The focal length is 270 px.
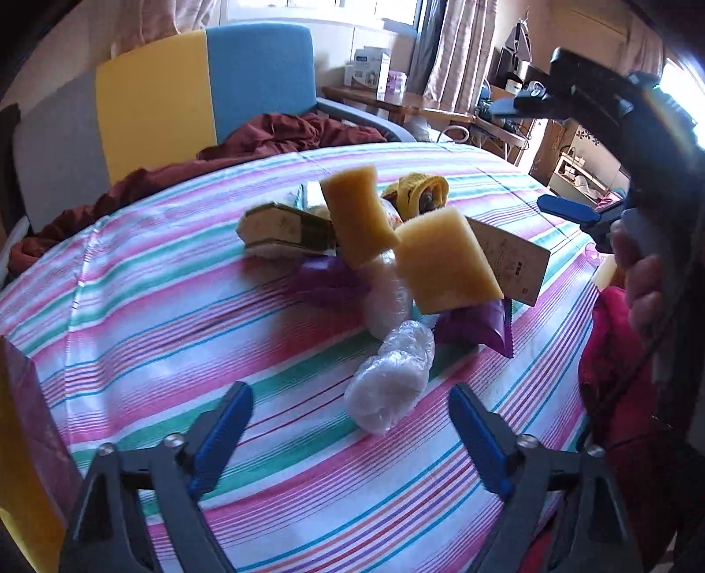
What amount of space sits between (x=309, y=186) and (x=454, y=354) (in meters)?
0.193

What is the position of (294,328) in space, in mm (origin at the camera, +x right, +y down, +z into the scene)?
(-40, 15, 189)

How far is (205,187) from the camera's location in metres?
0.305

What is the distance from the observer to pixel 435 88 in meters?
1.106

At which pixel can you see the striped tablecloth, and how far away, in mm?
(176, 308), 185 mm

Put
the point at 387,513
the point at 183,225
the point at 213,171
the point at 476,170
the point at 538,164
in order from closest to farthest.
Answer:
the point at 387,513
the point at 183,225
the point at 213,171
the point at 476,170
the point at 538,164

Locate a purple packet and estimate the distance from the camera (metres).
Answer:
[480, 326], 0.176 metres

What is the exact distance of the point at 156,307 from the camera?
0.183 m

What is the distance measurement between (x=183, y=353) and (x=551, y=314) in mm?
338

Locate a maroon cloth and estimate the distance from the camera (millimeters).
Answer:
(272, 137), 474 millimeters

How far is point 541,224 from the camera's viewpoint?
360mm

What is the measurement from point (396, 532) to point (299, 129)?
692mm

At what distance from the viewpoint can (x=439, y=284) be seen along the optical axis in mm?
167

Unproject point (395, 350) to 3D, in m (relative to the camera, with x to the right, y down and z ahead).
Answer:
(0.024, 0.023, 0.142)

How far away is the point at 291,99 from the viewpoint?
2.312 feet

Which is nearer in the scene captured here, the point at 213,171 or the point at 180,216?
the point at 180,216

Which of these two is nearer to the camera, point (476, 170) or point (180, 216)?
point (180, 216)

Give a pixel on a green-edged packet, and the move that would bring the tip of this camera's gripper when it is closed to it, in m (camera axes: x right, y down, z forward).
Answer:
(287,227), offset (-0.040, -0.087, 0.036)

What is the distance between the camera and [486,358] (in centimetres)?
18.9

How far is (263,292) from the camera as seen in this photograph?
207mm

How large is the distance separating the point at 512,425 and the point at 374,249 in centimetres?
15.7
